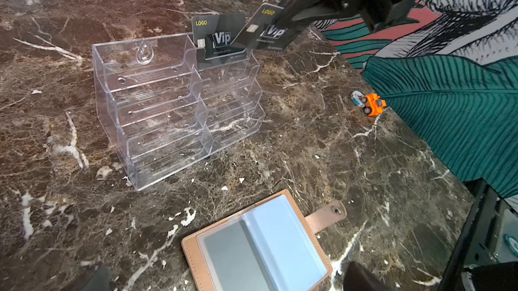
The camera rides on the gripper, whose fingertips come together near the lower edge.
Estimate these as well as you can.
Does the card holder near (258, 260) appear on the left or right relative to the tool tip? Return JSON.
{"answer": "right"}
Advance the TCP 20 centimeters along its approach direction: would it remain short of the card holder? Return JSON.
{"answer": false}
